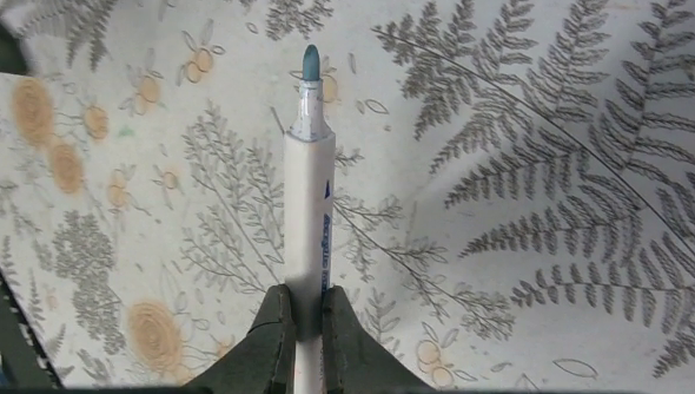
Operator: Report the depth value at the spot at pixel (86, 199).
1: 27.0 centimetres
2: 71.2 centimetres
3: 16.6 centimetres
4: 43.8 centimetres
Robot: 1
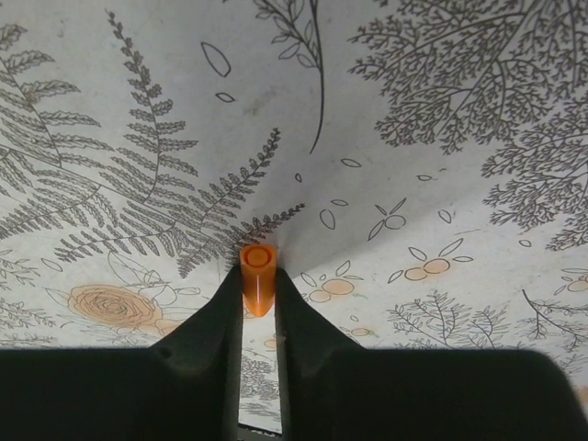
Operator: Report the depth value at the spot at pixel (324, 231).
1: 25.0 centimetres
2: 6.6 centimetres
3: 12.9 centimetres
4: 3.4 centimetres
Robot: 3
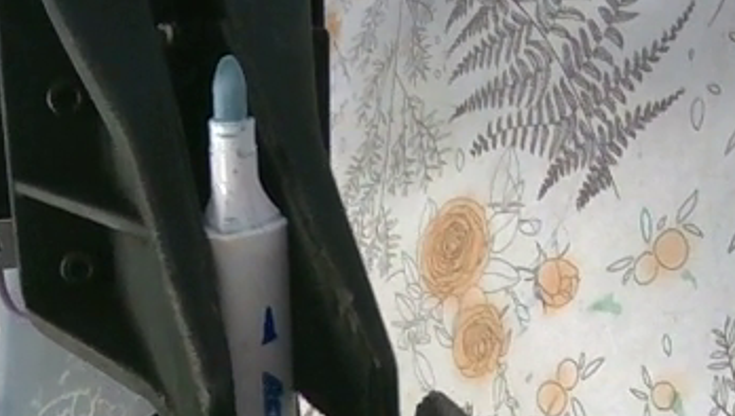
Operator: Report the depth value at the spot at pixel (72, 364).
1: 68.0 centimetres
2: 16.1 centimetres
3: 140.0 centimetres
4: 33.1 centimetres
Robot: 1
